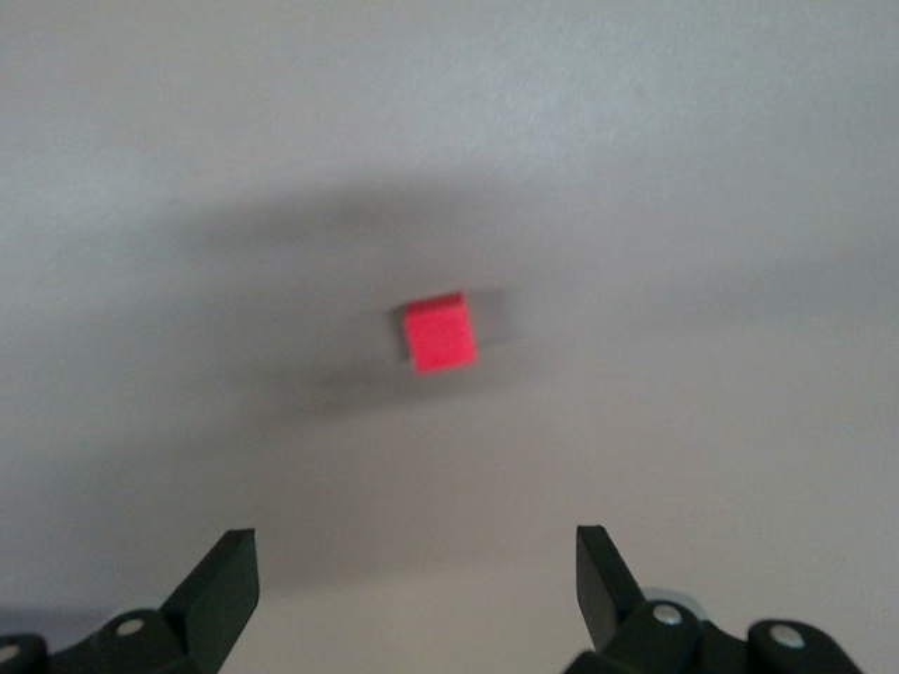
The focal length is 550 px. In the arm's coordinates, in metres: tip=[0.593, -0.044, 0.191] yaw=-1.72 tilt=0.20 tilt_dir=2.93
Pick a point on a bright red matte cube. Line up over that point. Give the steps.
Bright red matte cube: at (436, 323)
Going straight down, the gripper lands at: (434, 354)
Error right in the image ≈ 0.002 m
Error up in the image ≈ 0.020 m
Image right, in the arm's axes = (cos(yaw), sin(yaw)) = (cos(-1.72), sin(-1.72)) = (-0.149, -0.989)
Image up, in the arm's axes = (-sin(yaw), cos(yaw)) = (0.989, -0.149)
Move = error right * image right + error up * image up = 0.002 * (-0.149, -0.989) + 0.020 * (0.989, -0.149) = (0.019, -0.005) m
Target = tip + move = (0.593, -0.044) + (0.019, -0.005) = (0.612, -0.049) m
Distance to move = sqrt(0.019^2 + (-0.005)^2) = 0.01965 m
Lined up to begin with (within 0.02 m)? 0.01965 < 0.02, so yes
